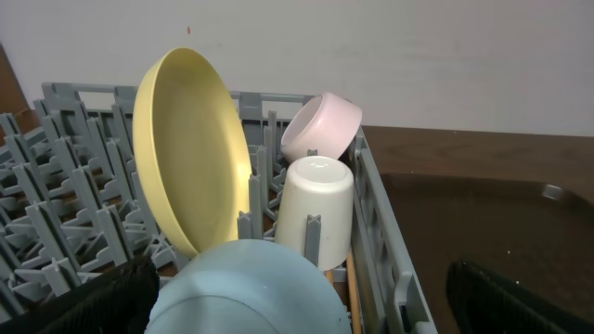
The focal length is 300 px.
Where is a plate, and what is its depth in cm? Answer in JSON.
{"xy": [190, 152], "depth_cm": 28.0}
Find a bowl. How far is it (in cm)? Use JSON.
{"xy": [251, 288], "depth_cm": 14.0}
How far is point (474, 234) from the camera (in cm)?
35.6
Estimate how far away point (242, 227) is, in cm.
23.9
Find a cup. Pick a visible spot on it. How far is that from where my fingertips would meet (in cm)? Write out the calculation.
Where the fingertips would meet: pixel (296, 274), depth ≈ 9.5 cm
Cup: pixel (316, 209), depth ≈ 25.1 cm
Ahead = object depth - fingertip depth = 25.1 - 9.5 = 15.6 cm
Right of the fingertips ≈ 1.5 cm
Down from the fingertips ≈ 0.1 cm
Straight-line distance = √(ahead² + right² + down²) = √(15.6² + 1.5² + 0.1²) = 15.7 cm
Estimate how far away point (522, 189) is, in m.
0.431
